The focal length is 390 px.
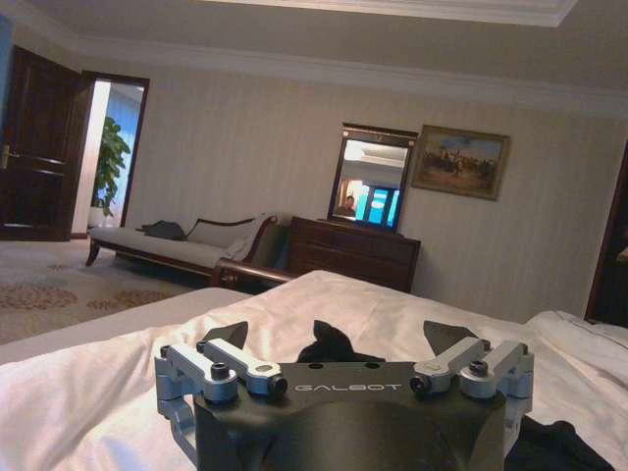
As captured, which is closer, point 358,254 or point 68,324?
point 68,324

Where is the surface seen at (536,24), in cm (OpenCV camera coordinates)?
(150.7, -146.6, 261.3)

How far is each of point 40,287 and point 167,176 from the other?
187.6cm

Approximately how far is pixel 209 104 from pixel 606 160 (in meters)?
3.870

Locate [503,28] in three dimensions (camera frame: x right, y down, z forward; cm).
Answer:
(135.1, -150.4, 274.3)

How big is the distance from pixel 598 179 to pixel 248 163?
10.776ft

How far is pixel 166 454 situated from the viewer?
0.414 metres

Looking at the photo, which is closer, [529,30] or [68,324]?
[68,324]

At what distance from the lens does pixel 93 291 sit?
9.614 ft

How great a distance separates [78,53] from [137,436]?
212.12 inches

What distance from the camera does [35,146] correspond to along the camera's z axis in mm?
4112

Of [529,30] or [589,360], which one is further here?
[529,30]

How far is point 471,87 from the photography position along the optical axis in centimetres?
361.1

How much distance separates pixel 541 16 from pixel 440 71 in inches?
43.40

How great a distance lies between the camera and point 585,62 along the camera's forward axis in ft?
9.759

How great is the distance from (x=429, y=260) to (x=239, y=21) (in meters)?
2.766

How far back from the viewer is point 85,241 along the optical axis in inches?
192.55

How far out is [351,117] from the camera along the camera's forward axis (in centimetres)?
385.8

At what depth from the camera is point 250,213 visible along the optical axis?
4.088m

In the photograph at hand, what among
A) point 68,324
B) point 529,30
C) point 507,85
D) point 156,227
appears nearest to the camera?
point 68,324

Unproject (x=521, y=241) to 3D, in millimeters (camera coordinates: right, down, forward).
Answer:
(1896, 19, 3530)

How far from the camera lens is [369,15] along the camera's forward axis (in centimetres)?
290.2

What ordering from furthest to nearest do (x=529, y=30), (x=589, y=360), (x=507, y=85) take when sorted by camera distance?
(x=507, y=85)
(x=529, y=30)
(x=589, y=360)
